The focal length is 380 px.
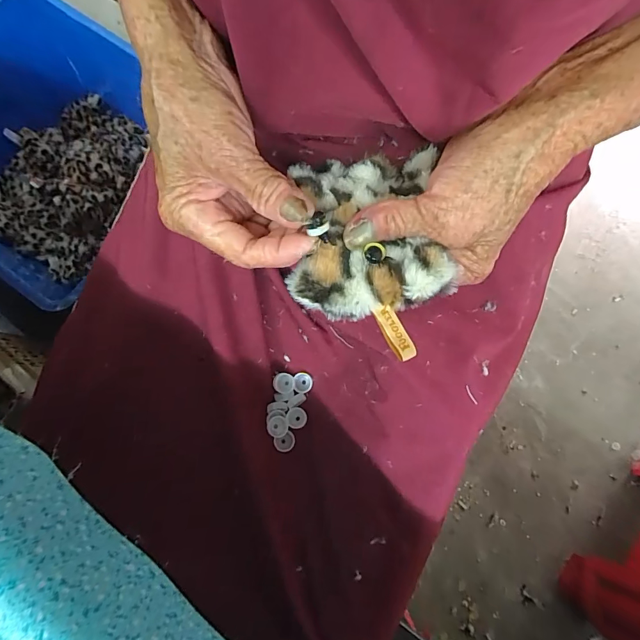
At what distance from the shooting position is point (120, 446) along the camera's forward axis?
287 millimetres

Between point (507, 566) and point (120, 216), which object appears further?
point (507, 566)

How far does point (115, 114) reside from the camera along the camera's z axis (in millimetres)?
1025

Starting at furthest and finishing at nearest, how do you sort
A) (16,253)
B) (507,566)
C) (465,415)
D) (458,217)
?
(16,253) > (507,566) > (465,415) > (458,217)

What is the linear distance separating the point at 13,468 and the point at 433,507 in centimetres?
23.8

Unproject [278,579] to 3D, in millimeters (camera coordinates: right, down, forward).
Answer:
(-30, 189, 276)

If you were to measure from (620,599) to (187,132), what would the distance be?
3.384ft

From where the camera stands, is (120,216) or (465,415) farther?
(120,216)

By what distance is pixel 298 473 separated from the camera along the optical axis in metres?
0.301

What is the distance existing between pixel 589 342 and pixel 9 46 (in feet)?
5.037

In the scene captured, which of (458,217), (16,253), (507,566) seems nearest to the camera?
(458,217)

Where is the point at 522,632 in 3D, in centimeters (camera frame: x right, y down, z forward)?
(41.3, 63.7, 77.7)

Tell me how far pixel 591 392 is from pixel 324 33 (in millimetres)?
1027

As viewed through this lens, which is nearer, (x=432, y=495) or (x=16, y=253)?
(x=432, y=495)

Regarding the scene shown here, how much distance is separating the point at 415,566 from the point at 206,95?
32.0cm

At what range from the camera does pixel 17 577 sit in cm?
11.4

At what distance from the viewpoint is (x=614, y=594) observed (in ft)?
2.398

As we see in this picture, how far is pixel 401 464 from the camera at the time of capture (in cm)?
26.3

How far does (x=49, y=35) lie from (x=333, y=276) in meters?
1.155

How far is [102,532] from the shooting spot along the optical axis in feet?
0.461

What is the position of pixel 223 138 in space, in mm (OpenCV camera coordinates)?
(-47, -88, 184)

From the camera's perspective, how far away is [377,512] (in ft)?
0.894

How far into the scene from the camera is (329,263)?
0.214 metres
